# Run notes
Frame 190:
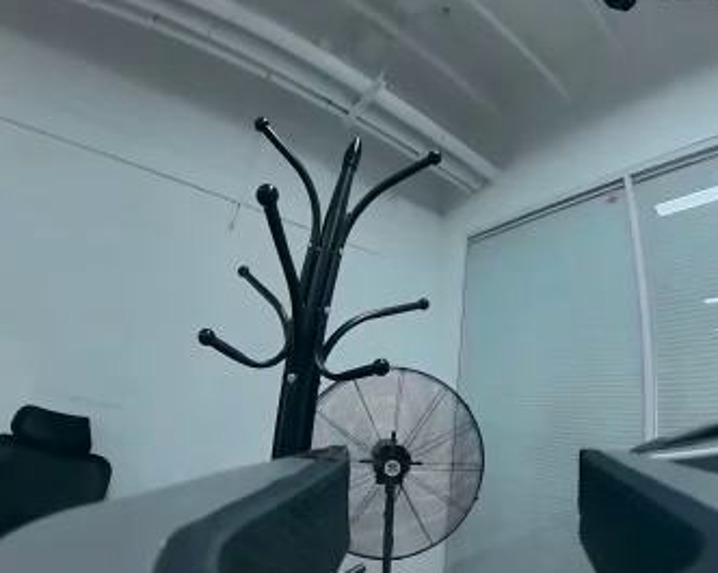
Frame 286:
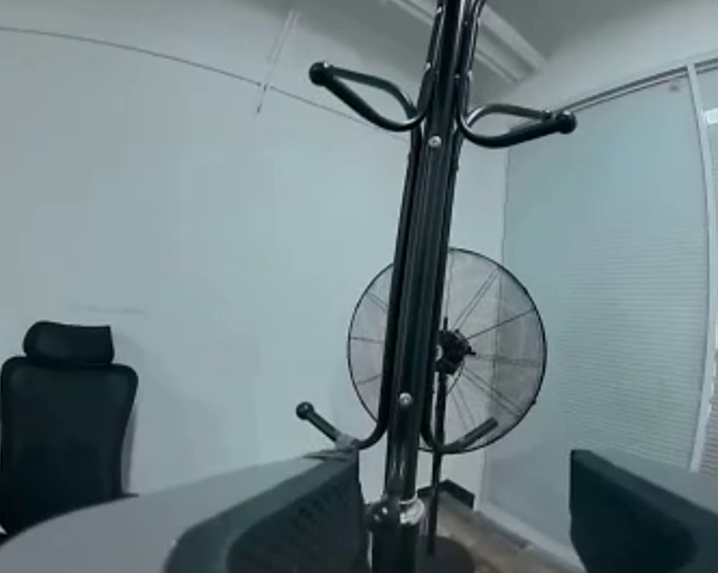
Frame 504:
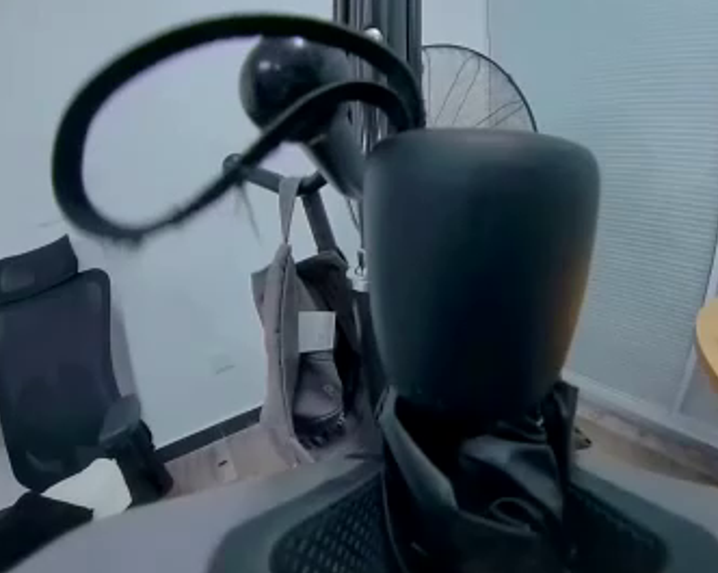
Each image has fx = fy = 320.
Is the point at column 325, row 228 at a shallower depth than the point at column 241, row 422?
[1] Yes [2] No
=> 1
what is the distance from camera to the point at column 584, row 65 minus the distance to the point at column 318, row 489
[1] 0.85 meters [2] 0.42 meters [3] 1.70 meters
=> 1
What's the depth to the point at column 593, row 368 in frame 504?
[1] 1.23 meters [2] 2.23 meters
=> 1
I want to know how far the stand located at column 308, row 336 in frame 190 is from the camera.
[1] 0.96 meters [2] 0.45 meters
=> 2
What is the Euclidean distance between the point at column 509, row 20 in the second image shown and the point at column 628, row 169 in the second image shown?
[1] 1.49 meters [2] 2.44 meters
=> 1
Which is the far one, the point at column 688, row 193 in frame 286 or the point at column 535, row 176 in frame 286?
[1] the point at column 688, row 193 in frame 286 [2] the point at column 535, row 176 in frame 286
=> 2
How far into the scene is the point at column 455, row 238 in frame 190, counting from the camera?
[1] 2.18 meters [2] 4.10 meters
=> 1
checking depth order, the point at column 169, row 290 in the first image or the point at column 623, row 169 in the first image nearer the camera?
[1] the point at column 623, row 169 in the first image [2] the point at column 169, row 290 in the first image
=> 1
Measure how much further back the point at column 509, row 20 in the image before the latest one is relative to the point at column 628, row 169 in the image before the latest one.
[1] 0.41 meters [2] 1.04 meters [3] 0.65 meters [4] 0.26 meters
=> 3
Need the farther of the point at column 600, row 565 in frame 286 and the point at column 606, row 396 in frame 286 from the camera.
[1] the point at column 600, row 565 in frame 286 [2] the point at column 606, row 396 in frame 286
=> 2
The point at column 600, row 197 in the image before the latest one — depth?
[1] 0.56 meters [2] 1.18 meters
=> 2
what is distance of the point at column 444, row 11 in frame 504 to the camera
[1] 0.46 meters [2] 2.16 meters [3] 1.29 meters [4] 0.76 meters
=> 3
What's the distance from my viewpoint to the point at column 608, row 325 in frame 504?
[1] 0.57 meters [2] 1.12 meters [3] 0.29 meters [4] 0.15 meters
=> 2
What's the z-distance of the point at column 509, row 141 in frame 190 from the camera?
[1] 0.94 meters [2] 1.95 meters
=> 2
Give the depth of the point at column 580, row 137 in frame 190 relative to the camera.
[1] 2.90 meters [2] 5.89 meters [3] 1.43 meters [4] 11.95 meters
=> 3
